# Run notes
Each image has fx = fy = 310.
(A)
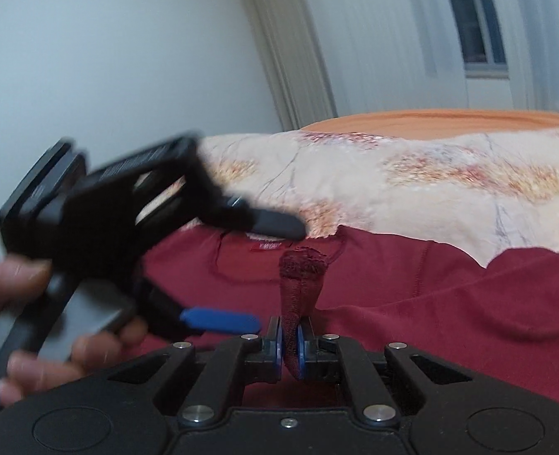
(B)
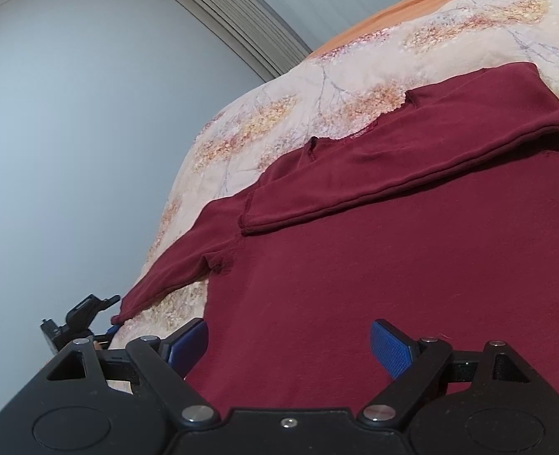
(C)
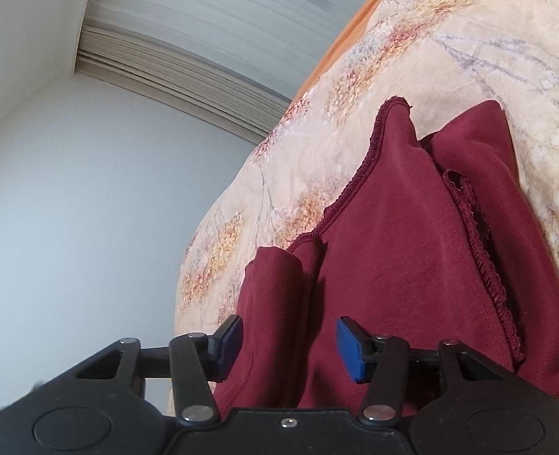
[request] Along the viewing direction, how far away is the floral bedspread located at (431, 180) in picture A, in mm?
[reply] ~365 millimetres
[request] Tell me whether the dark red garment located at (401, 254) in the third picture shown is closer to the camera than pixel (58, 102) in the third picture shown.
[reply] yes
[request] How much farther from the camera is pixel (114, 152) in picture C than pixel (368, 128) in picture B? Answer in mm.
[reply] 1572 millimetres
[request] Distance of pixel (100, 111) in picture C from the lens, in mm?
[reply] ~2110 millimetres
